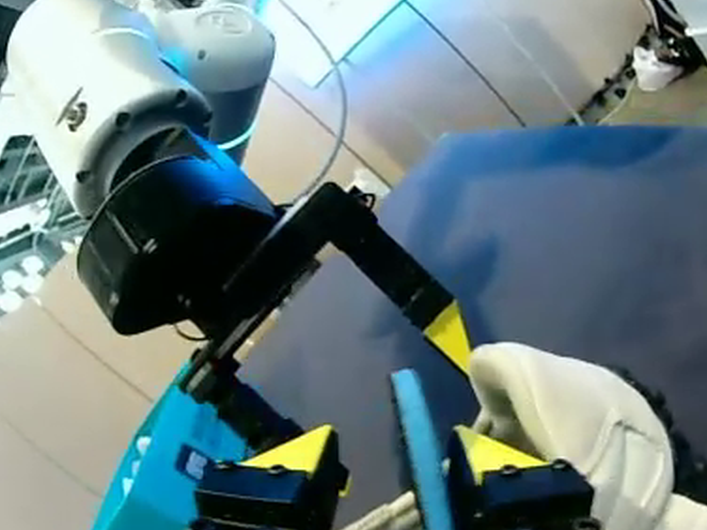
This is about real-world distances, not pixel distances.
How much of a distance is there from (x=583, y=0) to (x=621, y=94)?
65.0 cm

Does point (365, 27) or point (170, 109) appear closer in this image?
point (170, 109)

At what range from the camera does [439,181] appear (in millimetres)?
701

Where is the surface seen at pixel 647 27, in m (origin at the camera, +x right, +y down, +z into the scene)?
(1.953, -1.686, 1.800)

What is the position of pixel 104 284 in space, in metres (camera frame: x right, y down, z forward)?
(-0.084, 0.006, 0.114)

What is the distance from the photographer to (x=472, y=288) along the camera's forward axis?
14.76 inches

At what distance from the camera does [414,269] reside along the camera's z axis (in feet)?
0.573

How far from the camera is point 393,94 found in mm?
1932

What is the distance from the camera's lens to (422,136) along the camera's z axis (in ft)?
6.677

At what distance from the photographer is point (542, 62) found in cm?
186.4

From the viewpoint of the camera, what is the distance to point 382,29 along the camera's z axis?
1.759m

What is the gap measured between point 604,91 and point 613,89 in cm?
6.4

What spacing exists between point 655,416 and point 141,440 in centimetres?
81.5

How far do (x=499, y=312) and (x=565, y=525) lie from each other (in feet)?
0.874

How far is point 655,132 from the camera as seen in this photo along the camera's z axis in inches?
11.01

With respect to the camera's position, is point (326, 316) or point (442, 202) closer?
point (442, 202)

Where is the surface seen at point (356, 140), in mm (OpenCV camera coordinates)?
(6, -669, 2060)

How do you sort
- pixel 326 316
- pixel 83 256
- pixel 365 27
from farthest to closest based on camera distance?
pixel 365 27
pixel 326 316
pixel 83 256

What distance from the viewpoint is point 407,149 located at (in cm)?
207.3

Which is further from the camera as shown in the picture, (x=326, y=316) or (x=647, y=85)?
(x=647, y=85)

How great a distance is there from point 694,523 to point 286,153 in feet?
7.453

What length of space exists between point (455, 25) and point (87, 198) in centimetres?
209.9

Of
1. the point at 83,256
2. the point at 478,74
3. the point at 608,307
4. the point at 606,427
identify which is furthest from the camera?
the point at 478,74
